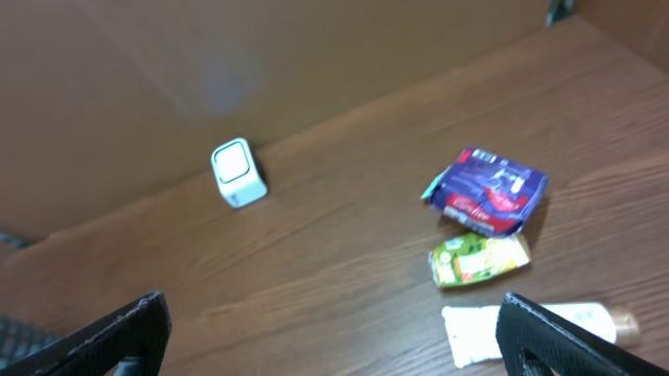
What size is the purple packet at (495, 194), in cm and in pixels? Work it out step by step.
Physical size ≈ 12.6 cm
Edges: (446, 170), (531, 212)
Size in pixels = √((531 − 446)² + (212 − 170)²) = 95 px
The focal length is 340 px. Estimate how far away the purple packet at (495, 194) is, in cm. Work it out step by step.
Distance from the camera = focal length × physical size / size in pixels = 340 × 12.6 / 95 = 45.1 cm
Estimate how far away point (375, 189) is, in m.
0.66
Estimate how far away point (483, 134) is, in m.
0.65
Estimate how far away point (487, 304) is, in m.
0.48
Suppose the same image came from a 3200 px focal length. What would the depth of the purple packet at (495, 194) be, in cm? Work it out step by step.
Distance from the camera = focal length × physical size / size in pixels = 3200 × 12.6 / 95 = 424.4 cm
